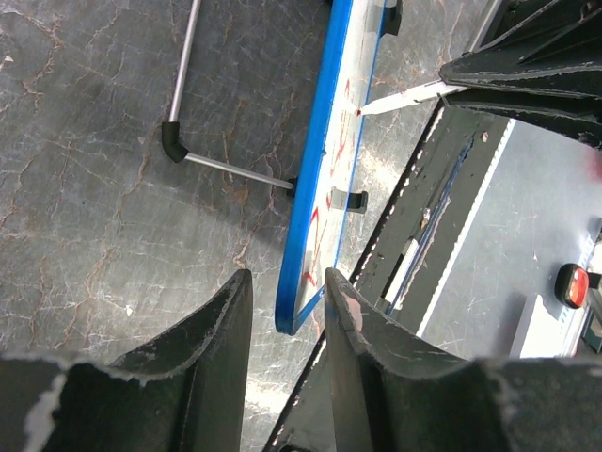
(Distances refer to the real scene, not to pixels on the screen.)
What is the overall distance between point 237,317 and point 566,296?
0.69 meters

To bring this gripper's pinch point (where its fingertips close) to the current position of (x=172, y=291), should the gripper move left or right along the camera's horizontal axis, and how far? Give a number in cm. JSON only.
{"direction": "left", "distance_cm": 8.0}

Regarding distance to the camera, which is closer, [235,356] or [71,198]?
[235,356]

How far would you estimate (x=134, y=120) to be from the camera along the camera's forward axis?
242 millimetres

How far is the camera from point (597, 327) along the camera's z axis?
2.631 ft

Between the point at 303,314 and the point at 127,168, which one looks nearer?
the point at 303,314

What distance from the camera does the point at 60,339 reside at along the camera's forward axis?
0.23 meters

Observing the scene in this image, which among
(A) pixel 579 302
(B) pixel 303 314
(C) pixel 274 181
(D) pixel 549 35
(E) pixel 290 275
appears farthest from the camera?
(A) pixel 579 302

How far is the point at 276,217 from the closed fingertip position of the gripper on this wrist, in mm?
165

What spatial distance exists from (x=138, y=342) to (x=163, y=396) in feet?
0.78

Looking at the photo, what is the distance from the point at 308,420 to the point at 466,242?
0.27 metres

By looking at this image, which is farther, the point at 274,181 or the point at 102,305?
the point at 274,181

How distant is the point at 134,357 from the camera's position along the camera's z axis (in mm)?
73

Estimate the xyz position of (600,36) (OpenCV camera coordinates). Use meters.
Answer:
(0.142, -0.090, 0.195)

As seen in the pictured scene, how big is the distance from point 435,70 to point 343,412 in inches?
15.55

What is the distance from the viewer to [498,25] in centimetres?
45.7

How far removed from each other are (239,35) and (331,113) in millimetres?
187

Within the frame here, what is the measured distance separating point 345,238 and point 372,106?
14.1cm

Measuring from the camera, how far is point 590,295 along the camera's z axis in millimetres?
727

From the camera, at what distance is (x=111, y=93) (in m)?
0.23

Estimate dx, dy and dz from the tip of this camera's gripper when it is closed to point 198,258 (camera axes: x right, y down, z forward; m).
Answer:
(-0.065, 0.003, 0.127)

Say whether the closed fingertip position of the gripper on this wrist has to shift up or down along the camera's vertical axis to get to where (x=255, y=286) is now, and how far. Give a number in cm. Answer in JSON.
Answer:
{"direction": "down", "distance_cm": 2.7}

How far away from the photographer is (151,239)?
0.26 m

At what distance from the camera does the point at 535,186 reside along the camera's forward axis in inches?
22.48

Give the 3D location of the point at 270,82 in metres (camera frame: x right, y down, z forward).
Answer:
(-0.023, -0.104, 0.296)

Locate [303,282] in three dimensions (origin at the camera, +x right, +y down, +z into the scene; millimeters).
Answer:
(1, 19, 134)

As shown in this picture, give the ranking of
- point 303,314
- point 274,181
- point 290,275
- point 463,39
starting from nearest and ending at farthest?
point 290,275
point 303,314
point 274,181
point 463,39
